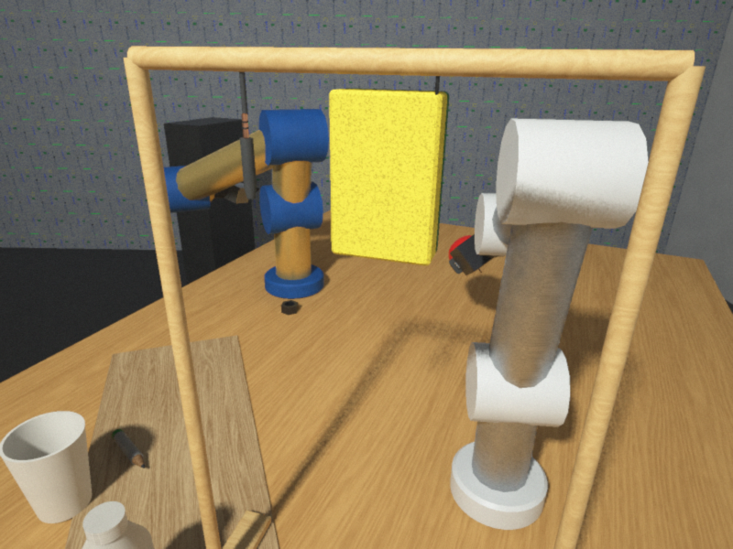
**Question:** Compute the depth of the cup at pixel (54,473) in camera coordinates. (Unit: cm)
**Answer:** I'd say 50.6 cm.

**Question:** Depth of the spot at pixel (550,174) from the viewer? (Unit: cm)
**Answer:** Looks like 35.3 cm.

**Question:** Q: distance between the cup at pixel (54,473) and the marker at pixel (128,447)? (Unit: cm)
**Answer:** Roughly 11.9 cm.

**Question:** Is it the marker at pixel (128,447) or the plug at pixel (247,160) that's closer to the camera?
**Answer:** The plug, I think.

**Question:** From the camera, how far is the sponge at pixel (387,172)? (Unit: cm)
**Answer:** Its depth is about 26.7 cm.

